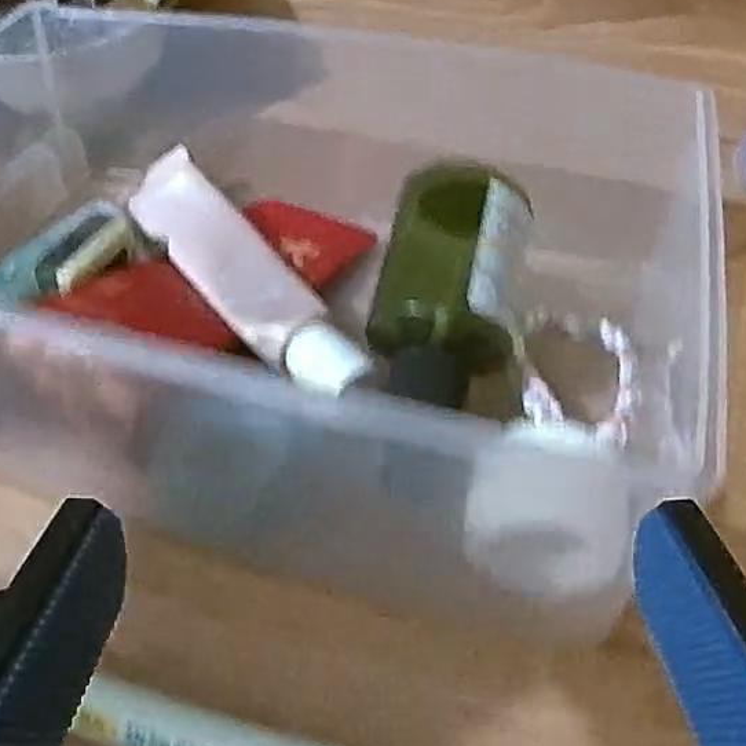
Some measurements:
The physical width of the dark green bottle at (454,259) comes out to 4cm.
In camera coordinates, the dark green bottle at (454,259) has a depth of 23cm.
